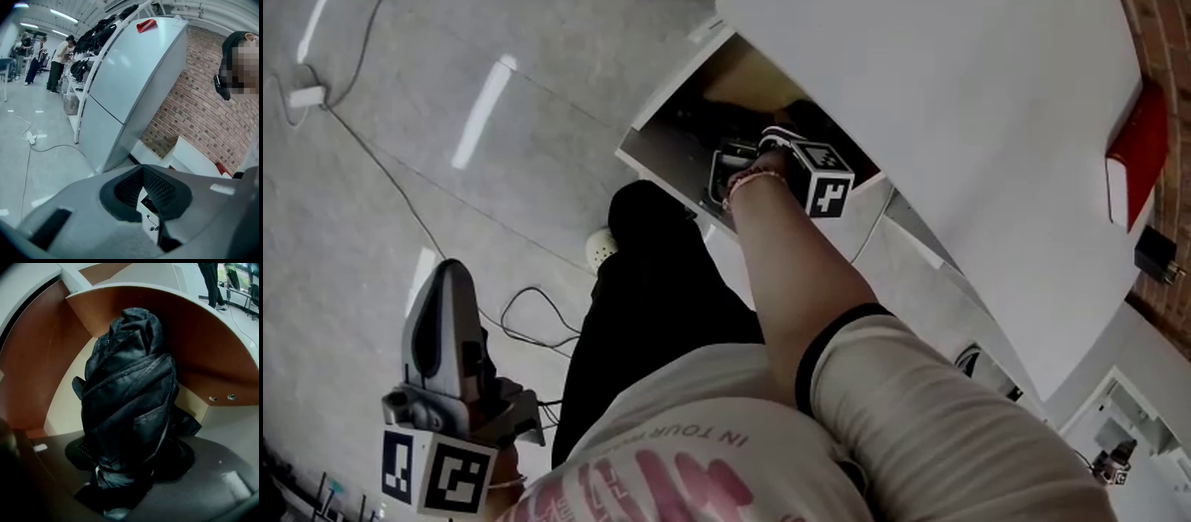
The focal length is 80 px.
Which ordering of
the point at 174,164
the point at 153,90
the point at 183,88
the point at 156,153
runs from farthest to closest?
the point at 156,153
the point at 183,88
the point at 153,90
the point at 174,164

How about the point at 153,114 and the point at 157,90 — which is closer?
the point at 157,90

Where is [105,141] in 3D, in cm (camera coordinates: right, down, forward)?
(-19.0, 9.2, 58.2)

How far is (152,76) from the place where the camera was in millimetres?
354

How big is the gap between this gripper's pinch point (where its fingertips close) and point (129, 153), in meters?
1.078

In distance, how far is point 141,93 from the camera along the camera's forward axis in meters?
0.398

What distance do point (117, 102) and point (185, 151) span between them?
56.9 cm

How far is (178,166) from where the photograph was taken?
340 millimetres

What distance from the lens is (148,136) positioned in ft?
3.384

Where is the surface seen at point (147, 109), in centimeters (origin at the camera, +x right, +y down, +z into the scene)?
(14.8, -16.8, 60.8)

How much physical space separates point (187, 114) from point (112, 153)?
88.6cm

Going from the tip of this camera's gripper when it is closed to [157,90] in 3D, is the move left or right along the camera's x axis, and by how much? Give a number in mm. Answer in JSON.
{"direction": "right", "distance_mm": 183}

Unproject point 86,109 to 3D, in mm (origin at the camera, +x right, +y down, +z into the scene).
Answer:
(-433, -199, 707)

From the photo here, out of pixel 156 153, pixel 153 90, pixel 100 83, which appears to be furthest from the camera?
pixel 156 153

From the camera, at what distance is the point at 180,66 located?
0.511 metres

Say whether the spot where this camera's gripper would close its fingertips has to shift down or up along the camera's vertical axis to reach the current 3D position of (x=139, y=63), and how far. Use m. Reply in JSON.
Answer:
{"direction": "up", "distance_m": 0.433}

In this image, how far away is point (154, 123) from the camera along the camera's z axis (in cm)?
96.2

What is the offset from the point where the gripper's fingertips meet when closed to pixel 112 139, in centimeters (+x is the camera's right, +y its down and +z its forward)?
(-14.3, 1.8, 42.3)

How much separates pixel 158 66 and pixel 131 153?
3.706ft

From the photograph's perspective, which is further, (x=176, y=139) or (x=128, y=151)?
(x=128, y=151)

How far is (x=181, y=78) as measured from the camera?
2.246 feet

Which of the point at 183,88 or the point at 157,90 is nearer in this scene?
the point at 157,90

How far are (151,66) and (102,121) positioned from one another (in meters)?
0.490

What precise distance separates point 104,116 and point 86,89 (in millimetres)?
397

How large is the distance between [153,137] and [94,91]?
2.811 feet

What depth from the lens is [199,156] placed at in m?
0.493

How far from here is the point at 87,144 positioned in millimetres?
761
